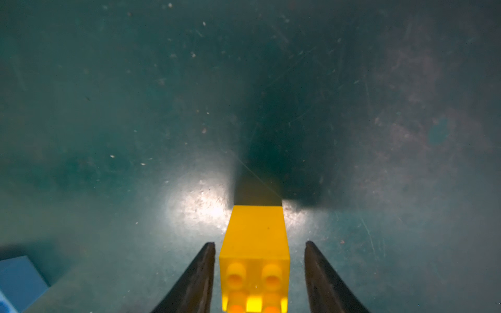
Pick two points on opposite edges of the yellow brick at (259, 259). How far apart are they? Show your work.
True span ≈ 3.1 cm
Edge pixels: (219, 259), (289, 259)
Span in the image = 289 - 219 = 70 px
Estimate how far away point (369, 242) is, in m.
0.118
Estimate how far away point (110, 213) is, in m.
0.122
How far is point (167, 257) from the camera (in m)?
0.130
